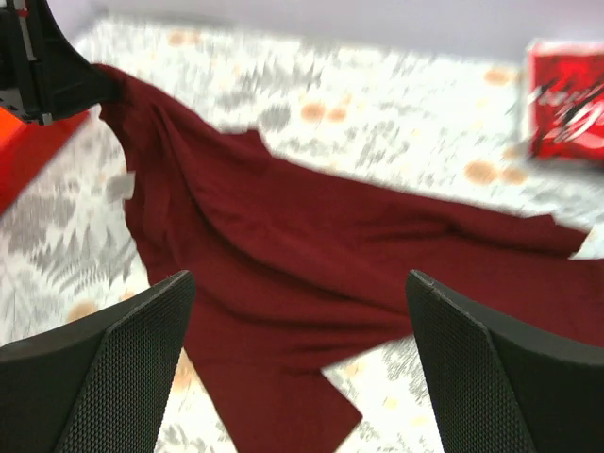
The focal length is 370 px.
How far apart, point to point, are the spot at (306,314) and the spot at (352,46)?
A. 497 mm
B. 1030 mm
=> A
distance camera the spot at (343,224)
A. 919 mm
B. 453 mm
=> B
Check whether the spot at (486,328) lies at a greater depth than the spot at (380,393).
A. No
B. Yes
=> A
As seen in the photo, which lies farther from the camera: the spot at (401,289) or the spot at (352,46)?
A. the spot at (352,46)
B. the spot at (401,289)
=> A
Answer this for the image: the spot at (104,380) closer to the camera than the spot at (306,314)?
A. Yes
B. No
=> A
